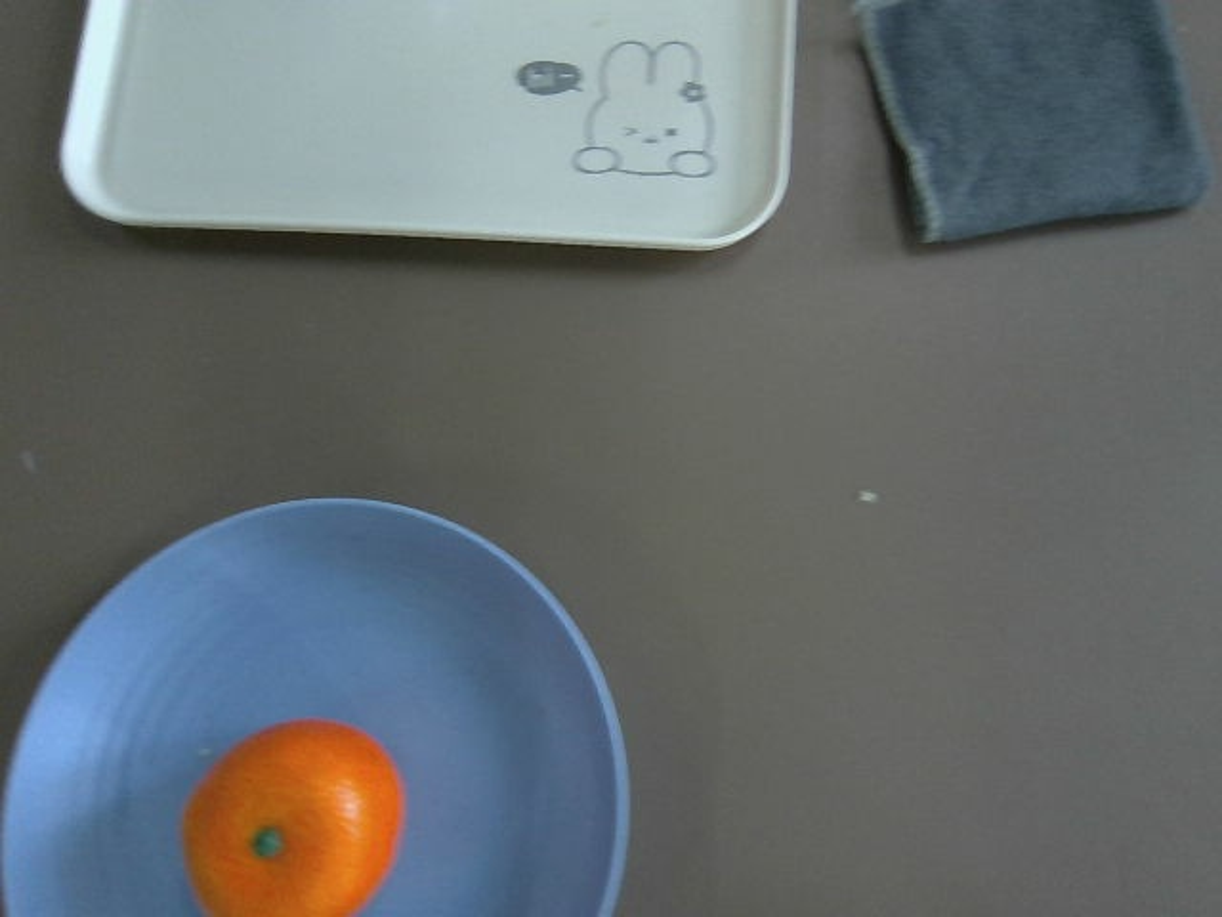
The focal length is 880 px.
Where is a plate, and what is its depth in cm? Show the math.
Location: (371, 616)
Edges: (31, 707), (613, 707)
Span in the image = 613 - 31 = 582 px
True span ≈ 21.3 cm
Distance from the camera = focal length * true span / span in the image = 880 * 21.3 / 582 = 32.2 cm
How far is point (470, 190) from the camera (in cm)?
37.9
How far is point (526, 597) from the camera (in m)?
0.328
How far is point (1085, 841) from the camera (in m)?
0.335
